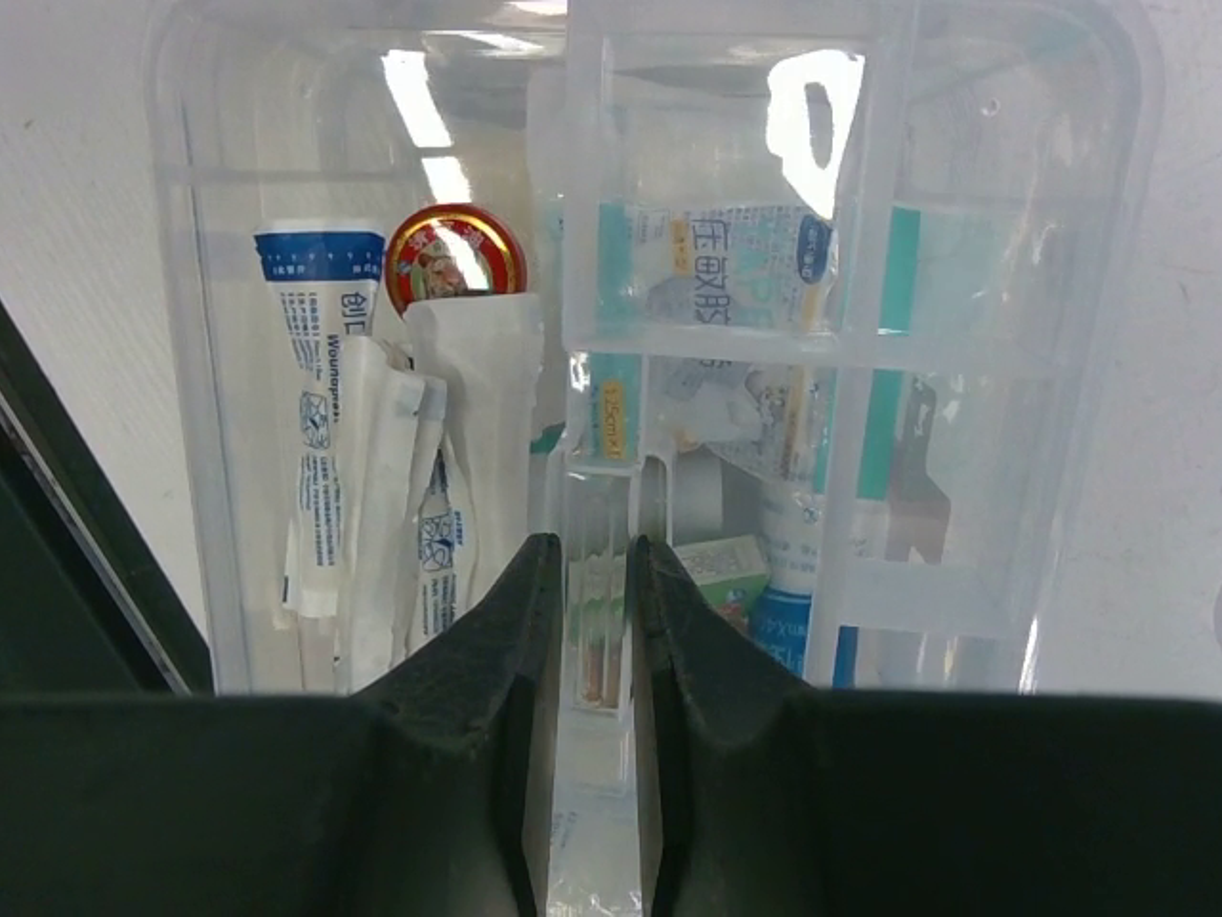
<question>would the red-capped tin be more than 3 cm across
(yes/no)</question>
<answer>No</answer>
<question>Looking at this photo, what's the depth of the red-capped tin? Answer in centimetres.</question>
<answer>15 cm</answer>
